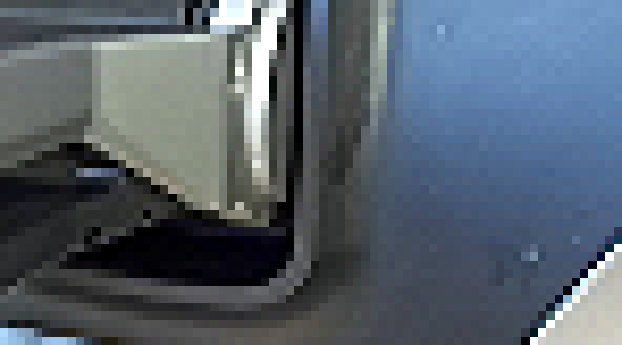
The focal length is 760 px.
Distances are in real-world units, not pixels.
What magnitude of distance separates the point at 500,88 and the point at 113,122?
198mm

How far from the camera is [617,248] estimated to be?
0.369 meters

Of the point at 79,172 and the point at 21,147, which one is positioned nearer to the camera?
the point at 21,147

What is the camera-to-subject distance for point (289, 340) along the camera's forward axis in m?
0.412

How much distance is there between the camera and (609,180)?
36.6 cm

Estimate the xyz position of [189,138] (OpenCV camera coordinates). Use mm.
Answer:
(-48, -13, 295)

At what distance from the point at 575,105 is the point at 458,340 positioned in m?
0.131

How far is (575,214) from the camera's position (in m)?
0.371

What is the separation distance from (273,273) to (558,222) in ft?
0.468

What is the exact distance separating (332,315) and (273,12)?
0.166 metres

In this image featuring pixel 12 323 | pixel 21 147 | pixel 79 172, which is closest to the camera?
pixel 21 147

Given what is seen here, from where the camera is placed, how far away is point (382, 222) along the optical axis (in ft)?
1.274

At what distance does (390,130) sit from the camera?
0.382 m

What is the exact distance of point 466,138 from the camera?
37.7 cm

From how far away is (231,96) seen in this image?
1.030 ft

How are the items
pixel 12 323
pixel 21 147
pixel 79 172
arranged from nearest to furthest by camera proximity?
1. pixel 21 147
2. pixel 79 172
3. pixel 12 323

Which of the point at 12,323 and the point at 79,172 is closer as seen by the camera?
the point at 79,172

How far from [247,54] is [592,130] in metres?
0.171

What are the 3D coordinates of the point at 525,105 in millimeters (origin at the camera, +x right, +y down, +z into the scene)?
(104, -33, 370)

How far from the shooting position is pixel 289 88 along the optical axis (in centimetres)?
34.5

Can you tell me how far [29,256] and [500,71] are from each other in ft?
0.782

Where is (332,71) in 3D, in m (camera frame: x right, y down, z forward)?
(0.010, -0.049, 0.364)
